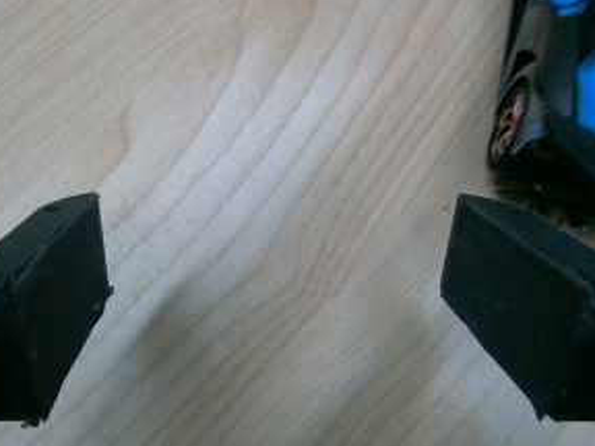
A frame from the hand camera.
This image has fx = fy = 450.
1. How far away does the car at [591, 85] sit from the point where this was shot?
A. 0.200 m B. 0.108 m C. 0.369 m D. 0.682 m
B.
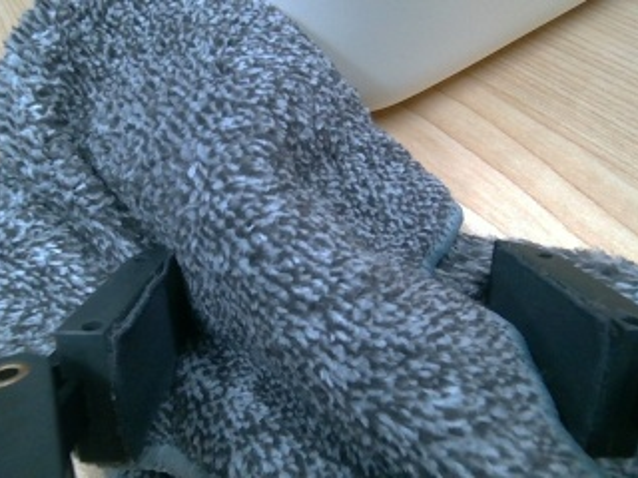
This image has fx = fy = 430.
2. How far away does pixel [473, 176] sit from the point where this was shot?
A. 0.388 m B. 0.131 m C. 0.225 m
B.
